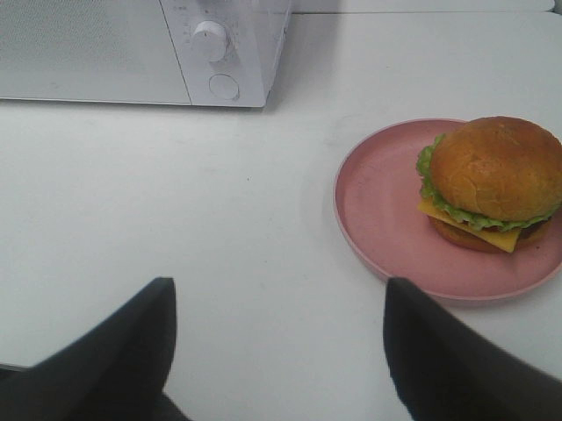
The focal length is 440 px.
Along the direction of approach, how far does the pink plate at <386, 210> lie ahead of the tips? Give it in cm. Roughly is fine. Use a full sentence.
Along the tool axis, the pink plate at <386, 210> sits beyond the tool tip by 29 cm.
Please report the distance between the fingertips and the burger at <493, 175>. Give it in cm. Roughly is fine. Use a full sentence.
The burger at <493, 175> is located 26 cm from the end effector's fingertips.
